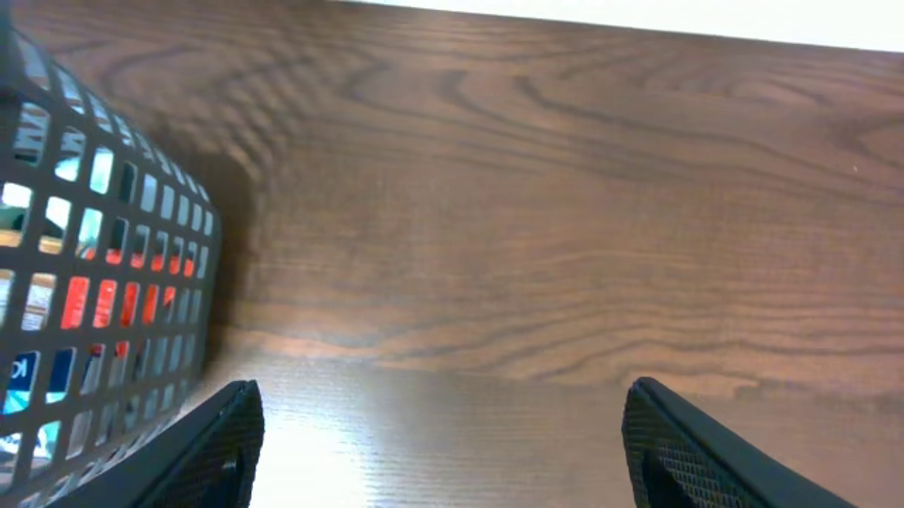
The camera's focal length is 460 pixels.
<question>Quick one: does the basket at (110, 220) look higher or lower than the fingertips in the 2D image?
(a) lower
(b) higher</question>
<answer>b</answer>
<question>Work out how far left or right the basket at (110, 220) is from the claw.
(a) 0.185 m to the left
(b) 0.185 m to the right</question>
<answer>a</answer>
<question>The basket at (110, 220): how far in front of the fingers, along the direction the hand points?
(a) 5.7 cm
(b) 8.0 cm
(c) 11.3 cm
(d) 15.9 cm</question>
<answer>d</answer>
